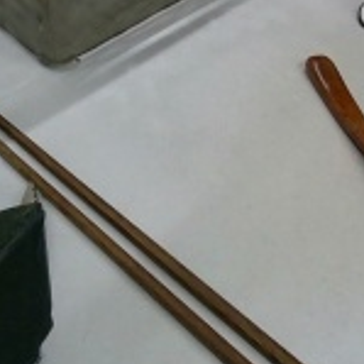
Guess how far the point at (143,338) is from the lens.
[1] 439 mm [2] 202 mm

2

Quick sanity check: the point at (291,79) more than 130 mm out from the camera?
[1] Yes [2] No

1

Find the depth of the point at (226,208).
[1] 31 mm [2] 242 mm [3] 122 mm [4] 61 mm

2

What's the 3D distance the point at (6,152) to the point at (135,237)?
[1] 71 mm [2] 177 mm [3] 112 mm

1

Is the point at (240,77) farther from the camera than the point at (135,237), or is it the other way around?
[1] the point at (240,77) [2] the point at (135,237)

1

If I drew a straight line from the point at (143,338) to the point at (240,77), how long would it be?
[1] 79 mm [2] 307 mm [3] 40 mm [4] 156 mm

4

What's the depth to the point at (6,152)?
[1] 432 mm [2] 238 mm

2

